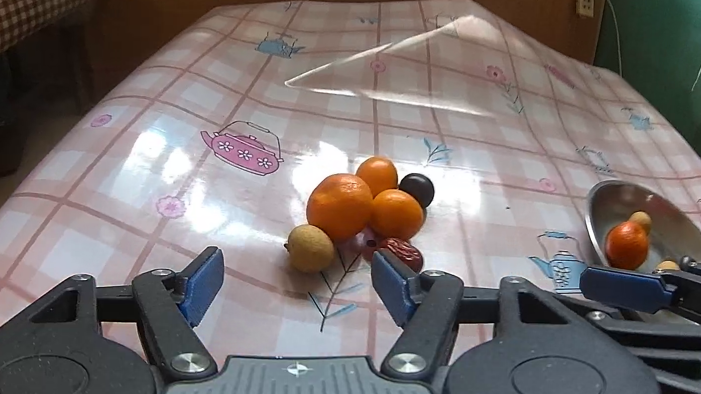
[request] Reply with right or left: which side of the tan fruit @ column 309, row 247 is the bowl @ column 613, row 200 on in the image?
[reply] Right.
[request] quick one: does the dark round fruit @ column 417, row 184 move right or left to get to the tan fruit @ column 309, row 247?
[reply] Left.
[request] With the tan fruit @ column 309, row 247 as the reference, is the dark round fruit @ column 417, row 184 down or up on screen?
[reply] Up.
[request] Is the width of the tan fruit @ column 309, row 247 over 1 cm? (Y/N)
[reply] Y.
